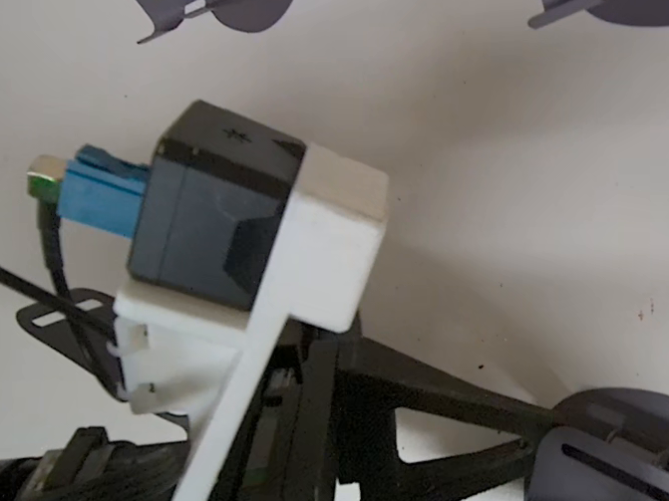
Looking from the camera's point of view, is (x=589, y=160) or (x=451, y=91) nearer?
(x=589, y=160)

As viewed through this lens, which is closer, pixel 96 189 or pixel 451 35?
pixel 96 189

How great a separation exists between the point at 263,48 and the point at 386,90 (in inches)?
3.31

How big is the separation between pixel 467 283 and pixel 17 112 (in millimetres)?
403

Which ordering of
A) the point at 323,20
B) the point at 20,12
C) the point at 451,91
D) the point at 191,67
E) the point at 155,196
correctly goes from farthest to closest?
the point at 20,12 > the point at 191,67 > the point at 323,20 > the point at 451,91 > the point at 155,196

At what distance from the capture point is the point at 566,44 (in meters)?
0.23

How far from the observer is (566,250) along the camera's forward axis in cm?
22.6

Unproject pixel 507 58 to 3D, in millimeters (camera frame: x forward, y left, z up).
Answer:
(248, -66, 67)

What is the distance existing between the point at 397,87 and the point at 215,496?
16.8 cm

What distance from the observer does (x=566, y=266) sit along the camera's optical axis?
226mm

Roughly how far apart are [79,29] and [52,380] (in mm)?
213

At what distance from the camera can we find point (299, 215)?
0.505 ft

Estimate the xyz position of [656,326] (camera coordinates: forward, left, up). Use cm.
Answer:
(20.0, -10.5, -2.3)

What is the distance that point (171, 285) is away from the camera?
0.554 ft

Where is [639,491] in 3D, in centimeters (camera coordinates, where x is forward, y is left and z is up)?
(19.1, -9.5, -7.1)

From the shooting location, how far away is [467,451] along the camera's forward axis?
10.01 inches

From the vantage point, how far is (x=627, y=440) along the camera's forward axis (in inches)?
7.93

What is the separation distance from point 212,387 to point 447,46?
15.9 centimetres

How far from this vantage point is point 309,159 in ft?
0.55

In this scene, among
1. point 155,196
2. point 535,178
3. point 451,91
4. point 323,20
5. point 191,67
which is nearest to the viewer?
point 155,196

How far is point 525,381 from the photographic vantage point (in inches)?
9.29

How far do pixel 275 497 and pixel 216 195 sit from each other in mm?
77

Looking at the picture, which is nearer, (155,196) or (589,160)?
(155,196)
